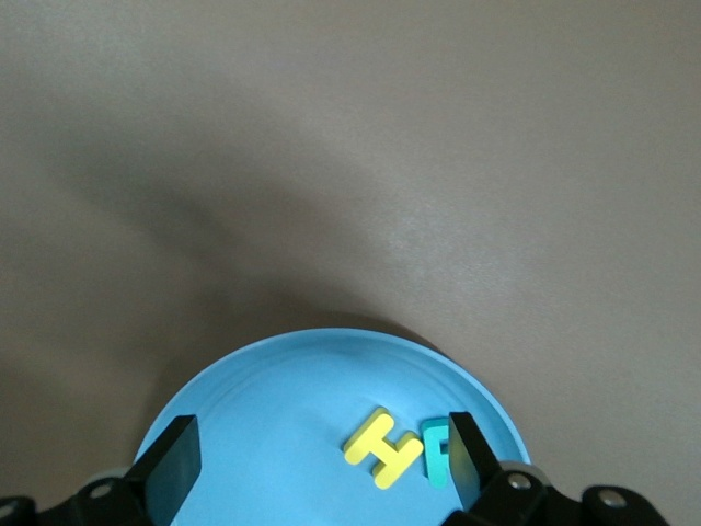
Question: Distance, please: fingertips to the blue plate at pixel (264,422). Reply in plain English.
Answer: Measured at the fingertips, my distance to the blue plate at pixel (264,422) is 6 centimeters.

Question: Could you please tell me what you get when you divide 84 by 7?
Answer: It's 12.

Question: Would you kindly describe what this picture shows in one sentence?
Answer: A blue plate holding a yellow letter H and a partly hidden teal letter-shaped piece sits on a plain greyish surface, with black gripper fingers at the bottom edge.

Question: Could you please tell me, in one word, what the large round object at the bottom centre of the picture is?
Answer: Plate

